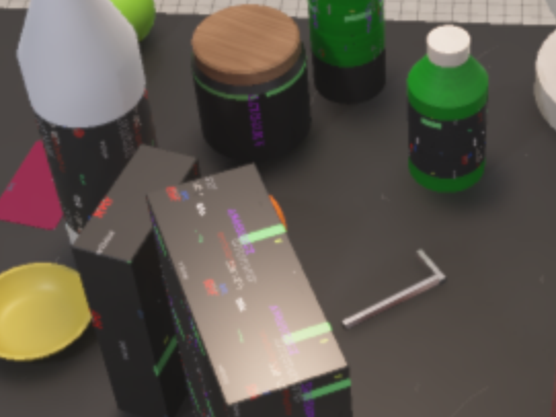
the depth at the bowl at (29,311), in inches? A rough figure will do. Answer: Depth: 39 inches.
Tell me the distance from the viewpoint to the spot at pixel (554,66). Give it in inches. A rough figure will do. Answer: About 43 inches from the camera.
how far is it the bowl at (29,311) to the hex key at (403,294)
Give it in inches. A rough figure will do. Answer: I get 10 inches.
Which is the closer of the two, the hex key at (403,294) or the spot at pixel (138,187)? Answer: The spot at pixel (138,187), it seems.
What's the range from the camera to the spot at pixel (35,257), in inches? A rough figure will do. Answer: About 41 inches from the camera.
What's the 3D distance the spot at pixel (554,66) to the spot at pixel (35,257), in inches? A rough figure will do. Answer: ~17 inches
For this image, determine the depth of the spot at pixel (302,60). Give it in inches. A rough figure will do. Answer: Somewhere near 41 inches.
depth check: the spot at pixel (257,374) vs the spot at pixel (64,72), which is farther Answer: The farther one is the spot at pixel (64,72).
